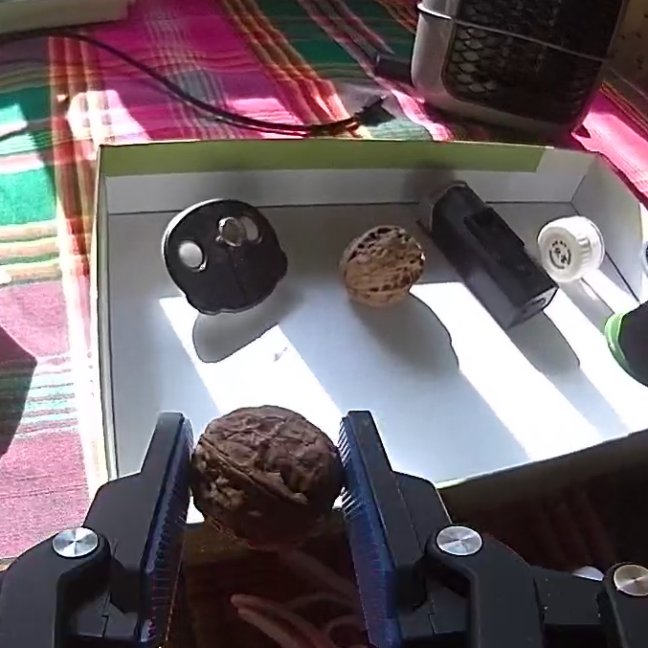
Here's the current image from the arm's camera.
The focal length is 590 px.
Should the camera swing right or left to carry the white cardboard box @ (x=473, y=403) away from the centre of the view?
left
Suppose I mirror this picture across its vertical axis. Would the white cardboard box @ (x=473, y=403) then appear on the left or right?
left
